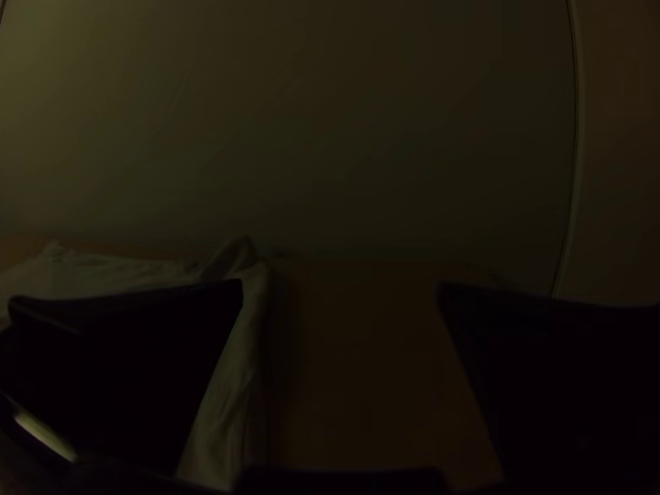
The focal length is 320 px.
- Taking 1 metre as the threshold, is point (168, 247) beyond it from the camera?
= Nope
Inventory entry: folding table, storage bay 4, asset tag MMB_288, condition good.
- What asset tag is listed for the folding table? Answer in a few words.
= MMB_288
- Determine whether point (516, 159) is positioned farther from the camera than the spot at (225, 402).
= Yep
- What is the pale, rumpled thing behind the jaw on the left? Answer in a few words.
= A piece of cloth
- How far does the camera sit from point (99, 181), in meters? Roughly is fine.
= 0.57
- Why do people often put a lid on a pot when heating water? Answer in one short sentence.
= A lid keeps the heat in, so the water boils faster.
- How far from point (99, 181) is the spot at (225, 402), in meters? Roughly is fine.
= 0.61
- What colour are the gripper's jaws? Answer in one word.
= Black
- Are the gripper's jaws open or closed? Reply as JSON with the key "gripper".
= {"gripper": "open"}
